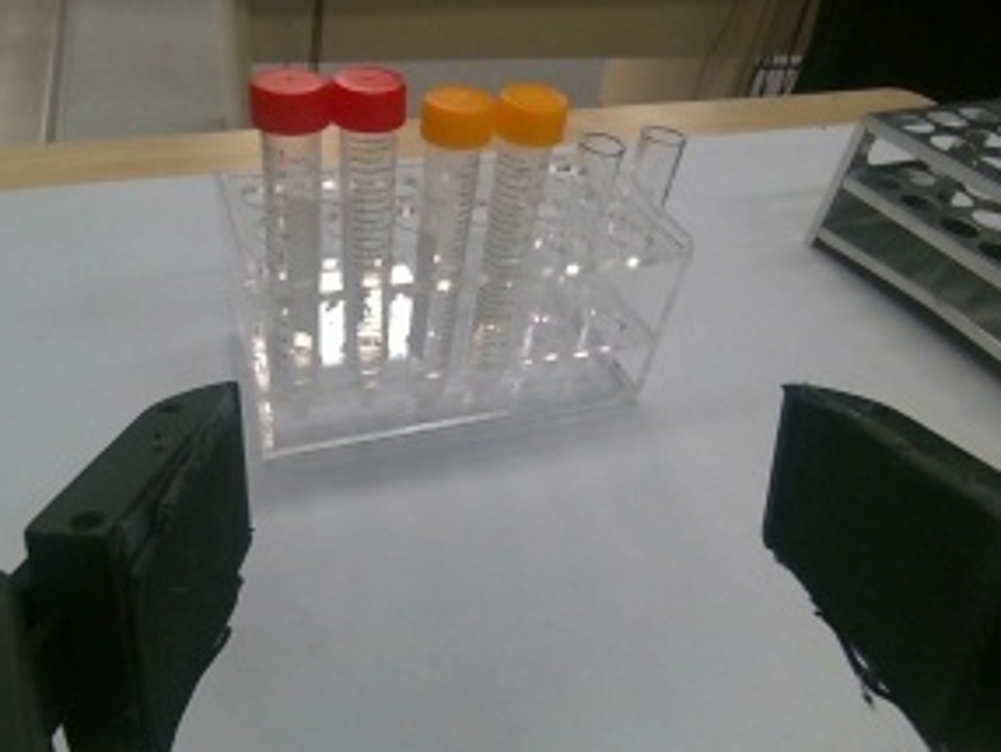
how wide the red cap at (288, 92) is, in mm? about 20 mm
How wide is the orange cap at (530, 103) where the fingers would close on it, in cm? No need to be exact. about 2 cm
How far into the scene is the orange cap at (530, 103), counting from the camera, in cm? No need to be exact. about 22 cm
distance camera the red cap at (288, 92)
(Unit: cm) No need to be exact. about 19 cm
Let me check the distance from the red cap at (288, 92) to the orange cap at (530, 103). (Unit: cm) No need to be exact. about 7 cm
